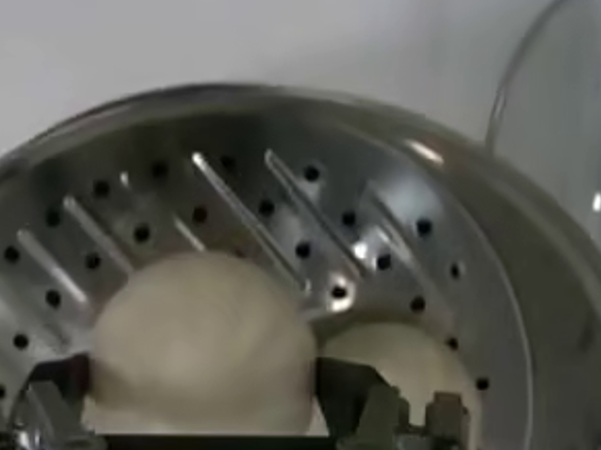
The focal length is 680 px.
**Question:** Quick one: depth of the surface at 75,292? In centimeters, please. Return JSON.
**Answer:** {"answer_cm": 26.8}

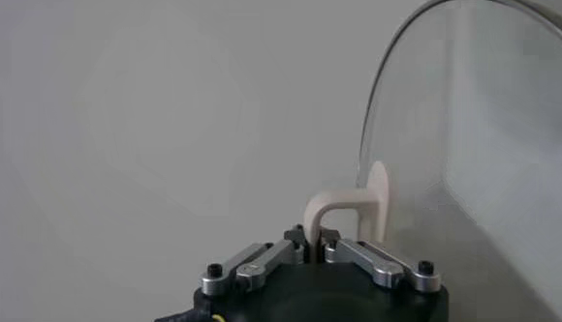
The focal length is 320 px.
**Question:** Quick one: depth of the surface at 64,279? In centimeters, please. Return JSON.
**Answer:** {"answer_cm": 82.7}

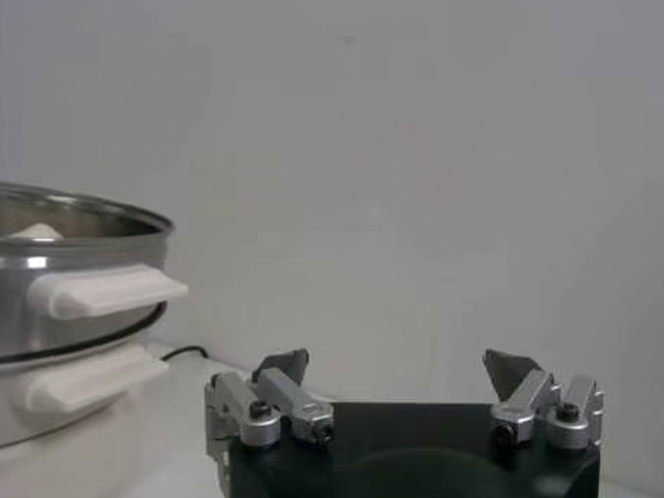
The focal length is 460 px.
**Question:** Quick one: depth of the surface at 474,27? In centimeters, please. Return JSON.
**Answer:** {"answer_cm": 51.6}

